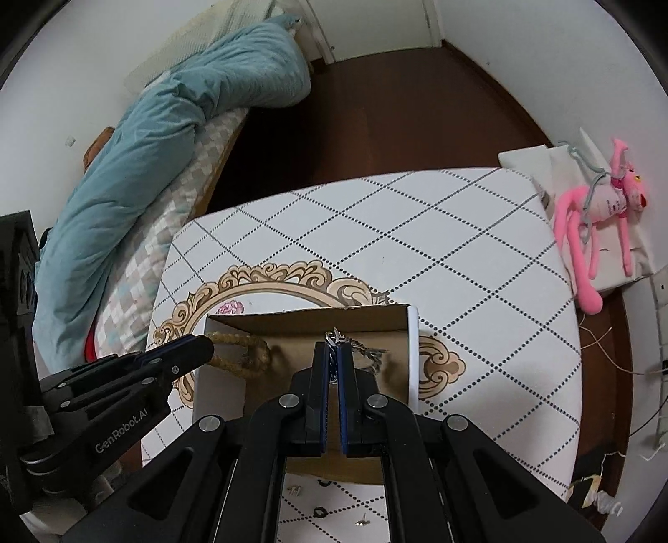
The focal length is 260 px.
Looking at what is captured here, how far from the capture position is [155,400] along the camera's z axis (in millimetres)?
87

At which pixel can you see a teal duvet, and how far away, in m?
(175, 138), 0.409 m

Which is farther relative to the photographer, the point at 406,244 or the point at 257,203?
the point at 257,203

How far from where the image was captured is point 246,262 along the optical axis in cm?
31.8

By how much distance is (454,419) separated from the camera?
0.216 ft

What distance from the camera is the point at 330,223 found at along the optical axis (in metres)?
0.297

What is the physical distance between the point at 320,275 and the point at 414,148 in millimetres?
884

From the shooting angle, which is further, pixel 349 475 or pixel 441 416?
pixel 441 416

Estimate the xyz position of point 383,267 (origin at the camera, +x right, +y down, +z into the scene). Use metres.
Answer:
(0.051, -0.017, 0.256)

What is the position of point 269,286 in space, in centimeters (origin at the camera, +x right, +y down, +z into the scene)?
(-7.3, 0.3, 29.2)

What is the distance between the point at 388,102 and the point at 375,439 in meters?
1.411

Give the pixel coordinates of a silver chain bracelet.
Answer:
(358,349)

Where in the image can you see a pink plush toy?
(600, 217)

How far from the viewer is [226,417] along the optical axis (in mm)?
216

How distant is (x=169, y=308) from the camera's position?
0.342 m

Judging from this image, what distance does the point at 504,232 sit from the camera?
22.4 centimetres

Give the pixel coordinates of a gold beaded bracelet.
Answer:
[246, 355]

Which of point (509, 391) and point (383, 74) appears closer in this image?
point (509, 391)

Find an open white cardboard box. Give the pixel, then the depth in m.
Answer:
(413, 355), 0.149 m

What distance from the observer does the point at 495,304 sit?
0.205 metres

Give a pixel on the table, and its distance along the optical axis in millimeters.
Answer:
(479, 259), 225 millimeters

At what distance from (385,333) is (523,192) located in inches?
9.24

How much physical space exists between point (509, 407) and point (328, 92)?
5.576 ft
